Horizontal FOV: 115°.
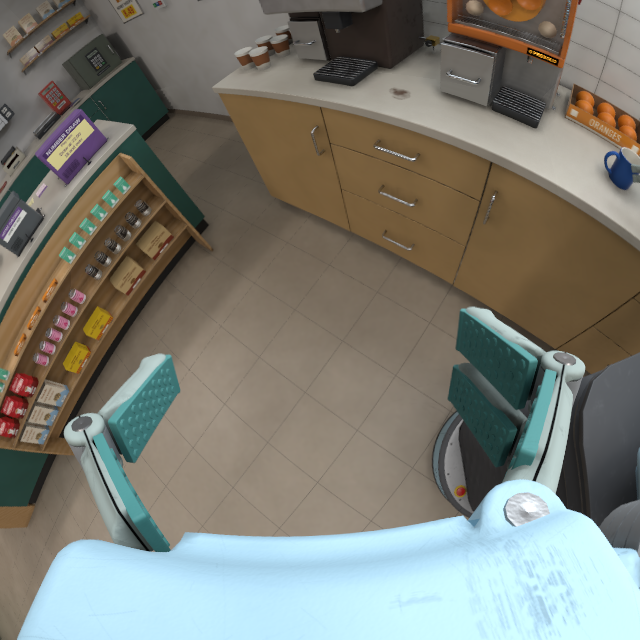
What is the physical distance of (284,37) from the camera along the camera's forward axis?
3.265 feet

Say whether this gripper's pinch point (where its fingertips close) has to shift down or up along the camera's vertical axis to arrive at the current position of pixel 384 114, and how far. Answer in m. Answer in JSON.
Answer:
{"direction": "up", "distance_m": 0.606}

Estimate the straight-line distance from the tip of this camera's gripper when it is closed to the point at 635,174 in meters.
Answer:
0.910

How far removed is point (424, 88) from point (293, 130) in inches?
21.17

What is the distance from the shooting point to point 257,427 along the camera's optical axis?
1445 mm

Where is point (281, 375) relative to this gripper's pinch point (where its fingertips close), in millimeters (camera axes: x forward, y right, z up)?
(1382, -183, -248)

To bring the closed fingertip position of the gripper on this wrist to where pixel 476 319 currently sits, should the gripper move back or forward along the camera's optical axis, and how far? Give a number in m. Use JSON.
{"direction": "back", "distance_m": 0.019}

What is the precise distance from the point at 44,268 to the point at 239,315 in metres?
1.078

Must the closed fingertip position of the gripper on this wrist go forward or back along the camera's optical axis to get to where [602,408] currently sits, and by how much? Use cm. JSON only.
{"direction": "forward", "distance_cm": 16.2}

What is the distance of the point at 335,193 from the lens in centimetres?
135.0

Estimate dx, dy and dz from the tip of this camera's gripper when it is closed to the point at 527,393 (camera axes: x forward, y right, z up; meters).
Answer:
(-0.047, 0.066, -0.003)

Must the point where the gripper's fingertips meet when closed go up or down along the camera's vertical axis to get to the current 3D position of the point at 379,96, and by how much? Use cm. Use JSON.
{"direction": "up", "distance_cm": 70.7}

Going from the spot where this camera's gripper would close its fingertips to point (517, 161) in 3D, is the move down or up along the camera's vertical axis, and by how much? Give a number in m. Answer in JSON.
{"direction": "up", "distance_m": 0.416}

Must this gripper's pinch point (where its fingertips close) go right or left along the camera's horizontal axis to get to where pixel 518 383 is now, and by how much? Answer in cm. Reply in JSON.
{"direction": "right", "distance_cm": 6.3}

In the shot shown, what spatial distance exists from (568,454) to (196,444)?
62.19 inches

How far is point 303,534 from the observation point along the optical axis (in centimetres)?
122.1

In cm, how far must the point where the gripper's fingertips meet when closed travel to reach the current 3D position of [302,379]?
138.1

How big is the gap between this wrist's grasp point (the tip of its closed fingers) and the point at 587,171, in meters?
0.940

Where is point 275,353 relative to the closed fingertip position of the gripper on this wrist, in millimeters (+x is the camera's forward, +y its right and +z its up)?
(1428, -218, -146)

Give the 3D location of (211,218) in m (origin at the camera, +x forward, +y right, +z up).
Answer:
(1.990, -0.731, 0.684)
